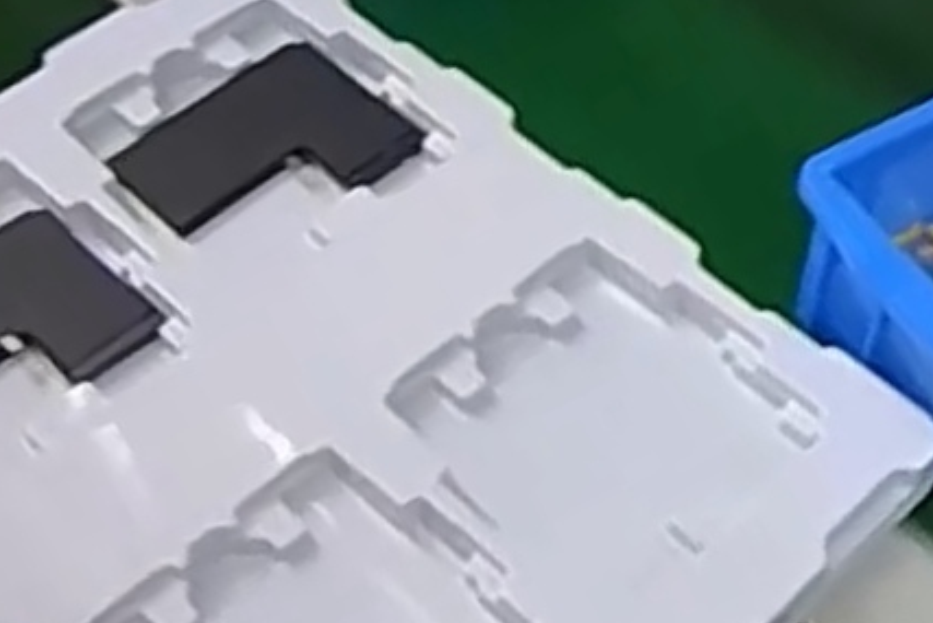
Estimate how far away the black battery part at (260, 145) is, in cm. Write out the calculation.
Endpoints: (108, 165), (425, 133)
True size ~ 9.6 cm
Apparent size = sqrt((425 - 108)**2 + (165 - 133)**2) = 319 px
Focal length ~ 1550 px
Distance = focal length * true size / apparent size = 1550 * 9.6 / 319 = 46.6 cm
